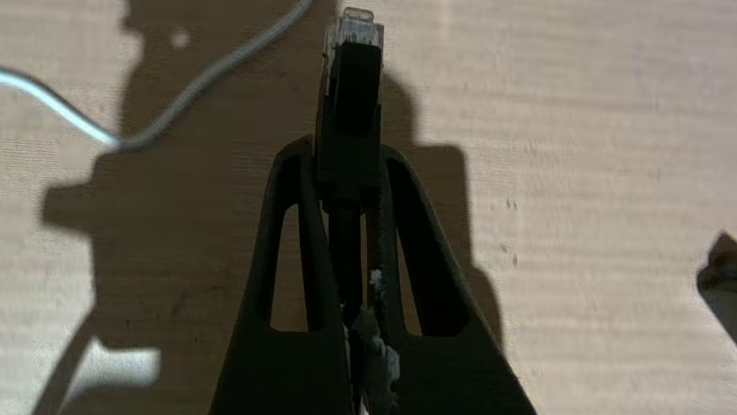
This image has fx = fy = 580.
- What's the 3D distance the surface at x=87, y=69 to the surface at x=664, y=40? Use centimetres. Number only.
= 19.3
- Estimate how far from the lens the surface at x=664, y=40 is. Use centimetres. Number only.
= 21.3
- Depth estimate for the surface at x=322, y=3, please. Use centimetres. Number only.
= 18.2
